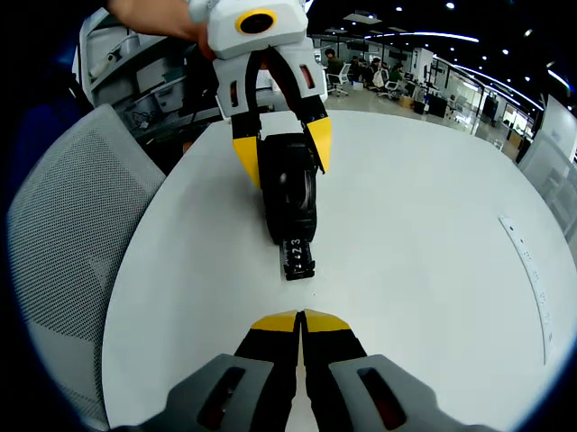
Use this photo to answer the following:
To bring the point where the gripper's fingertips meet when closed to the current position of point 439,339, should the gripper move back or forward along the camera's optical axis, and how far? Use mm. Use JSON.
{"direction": "back", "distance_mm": 20}

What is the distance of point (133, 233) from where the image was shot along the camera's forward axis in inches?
8.66

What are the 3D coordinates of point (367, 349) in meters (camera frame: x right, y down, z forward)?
(0.054, 0.098, 0.114)

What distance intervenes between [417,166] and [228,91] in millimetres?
308

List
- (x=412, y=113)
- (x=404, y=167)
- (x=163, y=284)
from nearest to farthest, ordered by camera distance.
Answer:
(x=163, y=284) → (x=404, y=167) → (x=412, y=113)

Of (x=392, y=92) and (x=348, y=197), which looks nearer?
(x=348, y=197)

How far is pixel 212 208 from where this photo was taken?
0.728 feet

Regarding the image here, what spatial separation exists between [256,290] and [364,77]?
232.56 inches

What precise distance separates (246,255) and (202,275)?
1.91 inches

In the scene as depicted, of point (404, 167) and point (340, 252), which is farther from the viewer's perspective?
point (404, 167)

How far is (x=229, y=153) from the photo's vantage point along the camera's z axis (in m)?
0.317

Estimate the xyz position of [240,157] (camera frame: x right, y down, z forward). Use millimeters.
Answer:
(-47, -54, 152)

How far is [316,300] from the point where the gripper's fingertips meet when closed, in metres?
0.024

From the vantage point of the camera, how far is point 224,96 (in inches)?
5.12

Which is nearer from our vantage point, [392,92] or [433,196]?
[433,196]

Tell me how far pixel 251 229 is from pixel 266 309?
0.281 ft

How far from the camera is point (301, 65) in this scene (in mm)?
124

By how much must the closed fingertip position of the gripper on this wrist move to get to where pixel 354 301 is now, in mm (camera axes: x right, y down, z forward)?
(44, 4, 16)

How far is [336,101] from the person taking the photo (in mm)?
3199

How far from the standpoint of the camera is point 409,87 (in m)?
3.162

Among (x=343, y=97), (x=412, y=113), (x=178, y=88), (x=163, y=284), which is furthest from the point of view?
(x=343, y=97)

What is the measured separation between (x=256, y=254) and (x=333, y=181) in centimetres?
13.8

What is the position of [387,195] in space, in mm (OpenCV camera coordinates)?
(117, -32, 225)

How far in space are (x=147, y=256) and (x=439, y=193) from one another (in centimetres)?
40.6

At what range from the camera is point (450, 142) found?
0.374 meters

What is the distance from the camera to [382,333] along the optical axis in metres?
0.121

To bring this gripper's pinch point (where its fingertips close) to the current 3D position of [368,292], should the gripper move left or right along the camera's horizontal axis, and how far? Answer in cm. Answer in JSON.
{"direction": "right", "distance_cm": 5.7}
